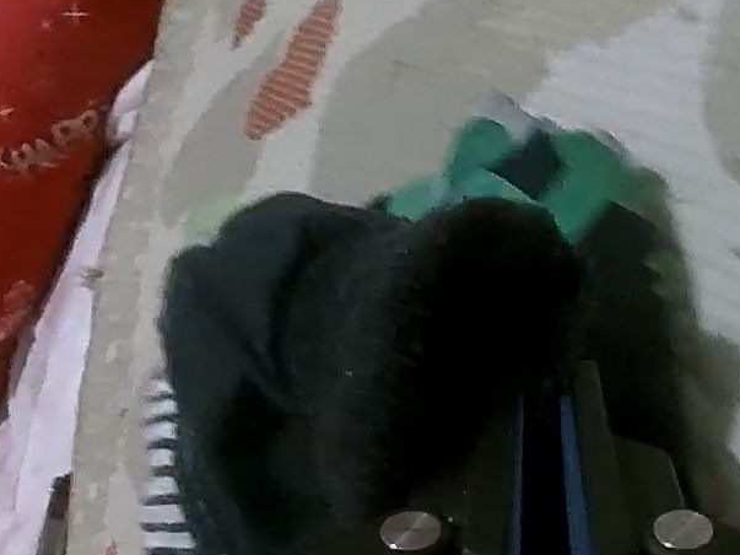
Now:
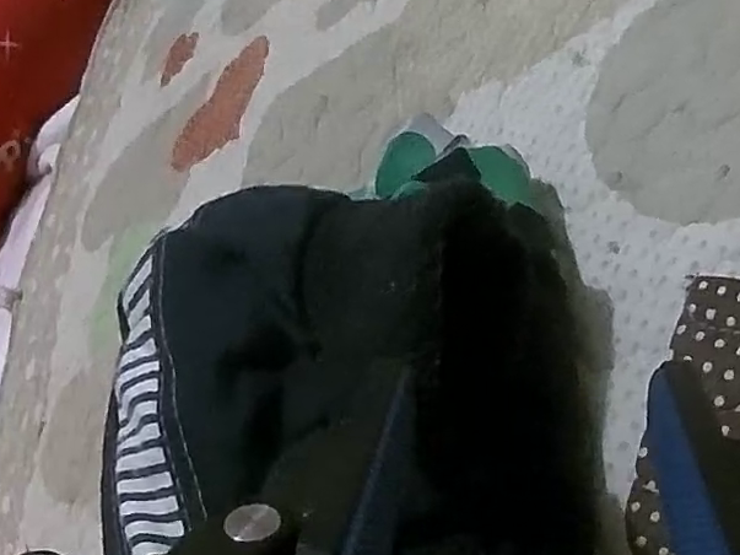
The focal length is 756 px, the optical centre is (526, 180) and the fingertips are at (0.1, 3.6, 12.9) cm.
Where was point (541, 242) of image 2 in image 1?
[627, 251]
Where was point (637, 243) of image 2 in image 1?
out of view
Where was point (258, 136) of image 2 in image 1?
[330, 105]
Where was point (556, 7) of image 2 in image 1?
out of view
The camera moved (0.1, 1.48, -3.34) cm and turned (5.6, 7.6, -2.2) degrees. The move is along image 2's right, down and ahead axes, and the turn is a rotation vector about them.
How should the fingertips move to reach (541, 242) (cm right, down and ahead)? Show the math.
Same point in image 1: (627, 251)
Lens distortion: small
With the camera's turn undone = (627, 251) rotated by (-5.6, -7.6, 2.2) degrees = (523, 328)
Disparity in y = 328 − 242 = 86 px
Pixels from centre = 328 − 180 = 148 px
Depth = (focal length × move down − pixels from centre × move ahead) ÷ disparity = (756 × 1.48 − 148 × (-3.34)) ÷ 86 = (1118.88 − (-494.32)) ÷ 86 = 1613.2 ÷ 86 = 18.8 cm
Right of the camera = (x − centre x) × depth ÷ focal length = (541 − 526) × 18.8 ÷ 756 = 0.4 cm
Down from the camera = (y − centre y) × depth ÷ focal length = (242 − 180) × 18.8 ÷ 756 = 1.5 cm
From the fingertips = (right, down, depth) − fingertips = (0.4, 1.5, 18.8) − (0.1, 3.6, 12.9) = (0.3, -2.1, 5.9) cm
Between the fingers? no
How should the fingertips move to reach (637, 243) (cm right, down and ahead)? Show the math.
Same point in image 1: out of view, so can't triangulate
Estimated depth ≈ 18.4 cm
Right of the camera = (x − centre x) × depth ÷ focal length = (637 − 526) × 18.4 ÷ 756 = 2.7 cm
Down from the camera = (y − centre y) × depth ÷ focal length = (243 − 180) × 18.4 ÷ 756 = 1.5 cm
From the fingertips = (right, down, depth) − fingertips = (2.7, 1.5, 18.4) − (0.1, 3.6, 12.9) = (2.6, -2.1, 5.5) cm
Between the fingers? no
